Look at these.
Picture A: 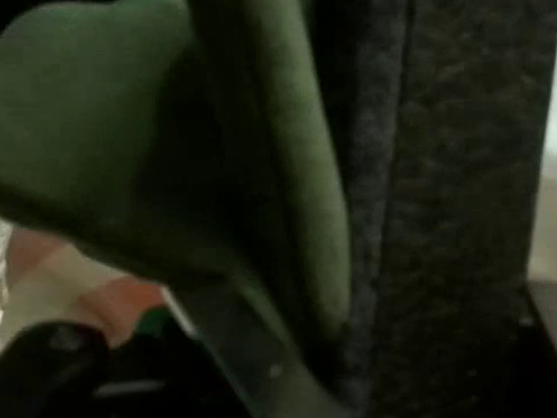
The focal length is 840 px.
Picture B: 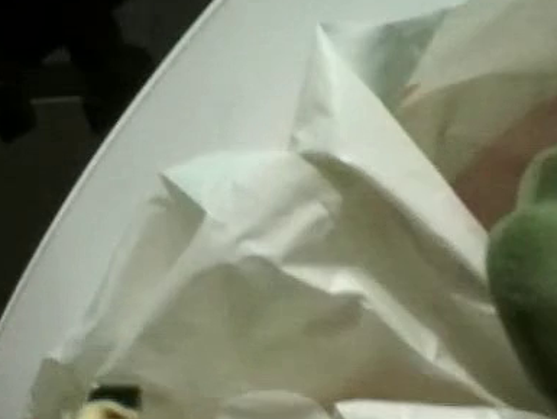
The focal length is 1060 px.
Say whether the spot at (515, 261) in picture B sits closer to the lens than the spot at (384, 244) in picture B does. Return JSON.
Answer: {"value": true}
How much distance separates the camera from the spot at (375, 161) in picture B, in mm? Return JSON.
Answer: {"value_mm": 187}
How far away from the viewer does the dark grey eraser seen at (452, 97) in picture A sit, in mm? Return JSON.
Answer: {"value_mm": 113}
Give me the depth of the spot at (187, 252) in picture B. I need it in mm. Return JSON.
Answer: {"value_mm": 201}
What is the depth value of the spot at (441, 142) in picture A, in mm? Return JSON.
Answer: {"value_mm": 114}
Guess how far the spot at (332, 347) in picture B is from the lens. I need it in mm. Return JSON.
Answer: {"value_mm": 198}
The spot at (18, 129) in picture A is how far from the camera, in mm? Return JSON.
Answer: {"value_mm": 128}
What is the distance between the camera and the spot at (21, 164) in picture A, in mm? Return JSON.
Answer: {"value_mm": 125}
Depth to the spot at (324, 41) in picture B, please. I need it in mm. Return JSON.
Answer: {"value_mm": 188}
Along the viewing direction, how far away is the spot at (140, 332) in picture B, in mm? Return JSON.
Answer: {"value_mm": 208}
